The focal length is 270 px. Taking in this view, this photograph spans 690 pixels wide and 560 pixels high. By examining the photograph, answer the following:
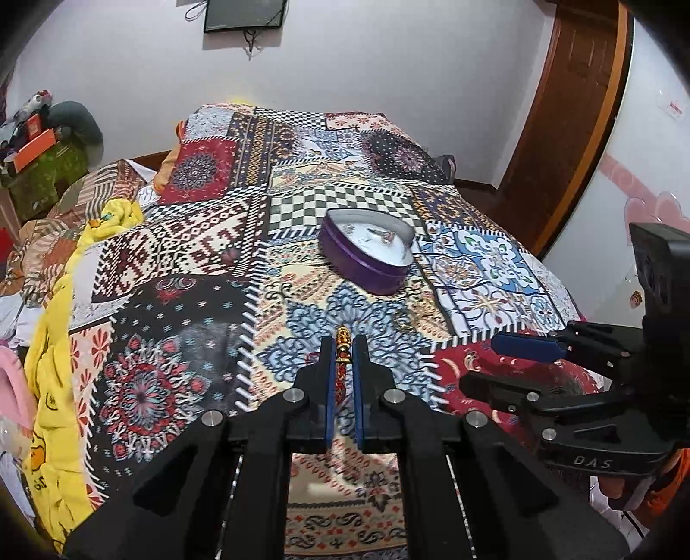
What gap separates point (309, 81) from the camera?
116.0 centimetres

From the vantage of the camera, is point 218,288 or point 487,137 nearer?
point 218,288

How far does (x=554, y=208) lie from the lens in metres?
1.39

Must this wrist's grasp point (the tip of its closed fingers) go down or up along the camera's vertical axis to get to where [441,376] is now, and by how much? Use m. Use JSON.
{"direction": "down", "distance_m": 0.040}

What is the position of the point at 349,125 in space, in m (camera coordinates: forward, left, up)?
(0.765, -0.012, 0.498)

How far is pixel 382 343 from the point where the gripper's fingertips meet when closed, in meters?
0.08

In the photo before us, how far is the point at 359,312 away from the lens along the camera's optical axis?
222 millimetres

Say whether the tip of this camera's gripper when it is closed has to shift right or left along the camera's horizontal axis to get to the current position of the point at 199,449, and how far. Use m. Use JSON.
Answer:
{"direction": "left", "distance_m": 0.040}

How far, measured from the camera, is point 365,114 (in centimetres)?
79.8

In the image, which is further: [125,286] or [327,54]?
[327,54]

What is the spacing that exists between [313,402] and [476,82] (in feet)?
6.77

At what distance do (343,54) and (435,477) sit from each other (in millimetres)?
1632

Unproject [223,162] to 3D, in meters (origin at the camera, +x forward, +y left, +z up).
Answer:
(0.526, 0.284, 0.268)

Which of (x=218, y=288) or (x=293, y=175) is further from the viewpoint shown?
(x=293, y=175)

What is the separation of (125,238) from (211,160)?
0.35 m

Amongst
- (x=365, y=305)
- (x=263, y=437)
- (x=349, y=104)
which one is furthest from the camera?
(x=349, y=104)

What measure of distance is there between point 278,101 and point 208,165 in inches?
39.35

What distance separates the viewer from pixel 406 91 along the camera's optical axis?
131.5cm

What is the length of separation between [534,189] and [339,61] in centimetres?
162.3

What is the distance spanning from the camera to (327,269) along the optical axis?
266mm

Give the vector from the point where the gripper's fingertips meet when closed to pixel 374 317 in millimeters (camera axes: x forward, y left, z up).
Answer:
(88, -24, 2)

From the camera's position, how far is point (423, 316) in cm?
23.0

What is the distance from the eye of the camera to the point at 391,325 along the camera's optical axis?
0.22 meters

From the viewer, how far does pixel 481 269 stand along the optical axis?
0.30 metres

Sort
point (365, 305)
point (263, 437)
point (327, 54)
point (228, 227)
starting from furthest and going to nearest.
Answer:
point (327, 54) > point (228, 227) > point (365, 305) > point (263, 437)

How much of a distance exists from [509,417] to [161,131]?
1.76m

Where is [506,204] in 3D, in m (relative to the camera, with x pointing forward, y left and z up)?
(1.883, -1.356, 0.621)
